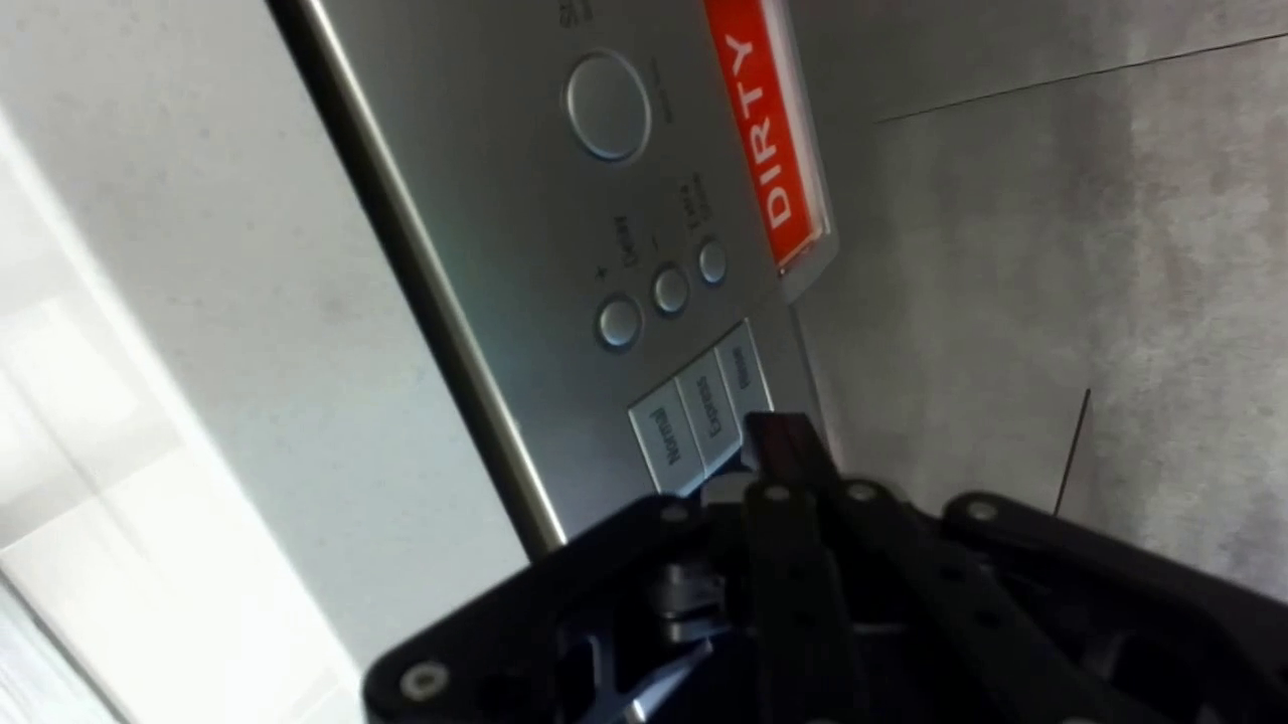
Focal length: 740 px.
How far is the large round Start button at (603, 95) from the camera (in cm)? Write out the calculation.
Actual span ≈ 2.1 cm
Opposite edges: (590, 55), (624, 157)
Span in the image = √((624 − 590)² + (157 − 55)²) = 108 px
Distance from the camera = focal length × actual span / span in the image = 740 × 2.1 / 108 = 14.4 cm
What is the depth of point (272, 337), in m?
0.109
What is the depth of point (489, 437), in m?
0.143
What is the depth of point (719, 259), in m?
0.179
